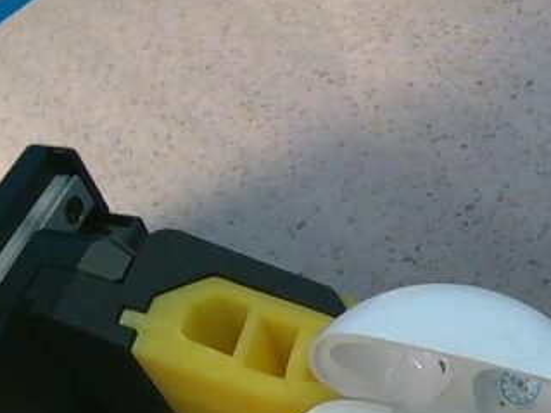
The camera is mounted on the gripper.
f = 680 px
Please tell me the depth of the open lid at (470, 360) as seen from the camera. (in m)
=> Somewhere near 0.091 meters.
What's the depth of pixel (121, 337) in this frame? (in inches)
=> Roughly 4.6 inches from the viewpoint.
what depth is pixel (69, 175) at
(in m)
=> I'd say 0.151 meters.
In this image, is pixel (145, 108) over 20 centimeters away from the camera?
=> Yes.
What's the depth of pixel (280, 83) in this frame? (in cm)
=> I'd say 42.1 centimeters.
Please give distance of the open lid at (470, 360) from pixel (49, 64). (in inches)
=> It comes to 19.8 inches.
